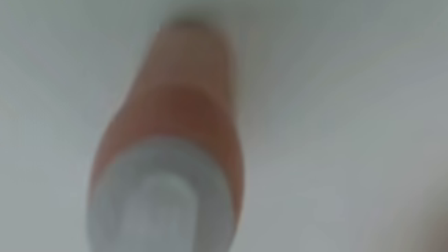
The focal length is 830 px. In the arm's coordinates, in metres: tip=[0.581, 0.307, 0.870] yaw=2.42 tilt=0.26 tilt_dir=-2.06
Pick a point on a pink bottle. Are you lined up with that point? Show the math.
Pink bottle: pixel (166, 176)
Spot straight below the gripper: (197, 97)
Gap right in the picture: about -0.005 m
Gap up in the picture: about -0.008 m
Picture right, in the arm's axes = (cos(yaw), sin(yaw)) = (cos(2.42), sin(2.42)) = (-0.751, 0.661)
Picture up, in the arm's axes = (-sin(yaw), cos(yaw)) = (-0.661, -0.751)
Move = gap right * picture right + gap up * picture up = -0.005 * (-0.751, 0.661) + (-0.008) * (-0.661, -0.751) = (0.009, 0.003) m
Goal = tip + move = (0.581, 0.307) + (0.009, 0.003) = (0.590, 0.310) m
Distance to move = sqrt(0.009^2 + 0.003^2) = 0.009 m
Lined up (within 0.02 m)? 0.009 < 0.02, so yes
